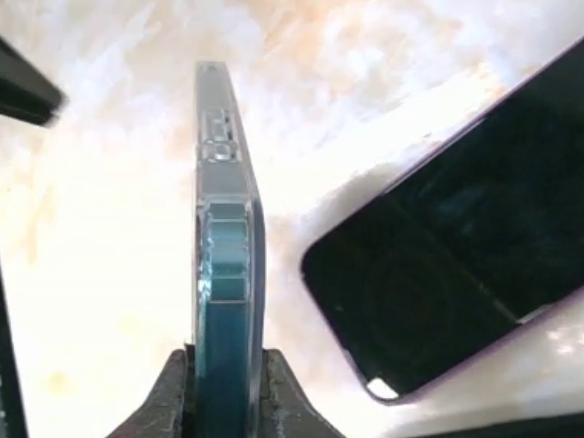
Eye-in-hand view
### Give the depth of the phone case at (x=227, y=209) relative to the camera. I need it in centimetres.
approximately 10.4 cm

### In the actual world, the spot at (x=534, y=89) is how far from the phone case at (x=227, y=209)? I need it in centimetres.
approximately 17.1 cm

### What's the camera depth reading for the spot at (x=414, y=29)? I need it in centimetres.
approximately 27.5 cm

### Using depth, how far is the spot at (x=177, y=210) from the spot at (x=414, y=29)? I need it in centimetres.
approximately 13.2 cm

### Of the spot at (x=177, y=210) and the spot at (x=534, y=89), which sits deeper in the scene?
the spot at (x=177, y=210)

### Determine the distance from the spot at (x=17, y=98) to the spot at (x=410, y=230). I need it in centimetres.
approximately 15.3 cm

